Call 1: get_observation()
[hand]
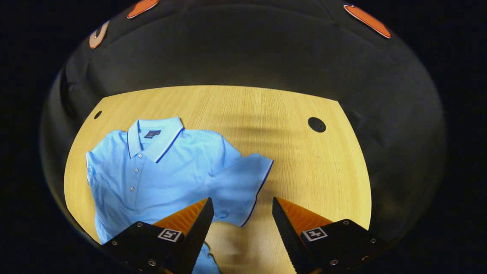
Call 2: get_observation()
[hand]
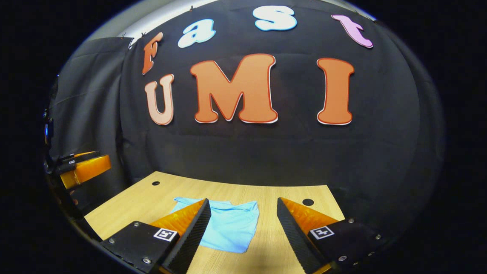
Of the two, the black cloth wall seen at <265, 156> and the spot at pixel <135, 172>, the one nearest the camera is the black cloth wall seen at <265, 156>.
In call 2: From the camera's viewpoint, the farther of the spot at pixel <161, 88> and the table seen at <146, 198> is the spot at pixel <161, 88>.
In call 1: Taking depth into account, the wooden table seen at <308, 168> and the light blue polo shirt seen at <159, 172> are 28.4 centimetres apart.
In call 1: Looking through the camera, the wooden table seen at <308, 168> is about 23.6 centimetres away.
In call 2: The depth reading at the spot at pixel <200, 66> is 50.4 centimetres.
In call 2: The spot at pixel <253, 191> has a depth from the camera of 58.8 centimetres.
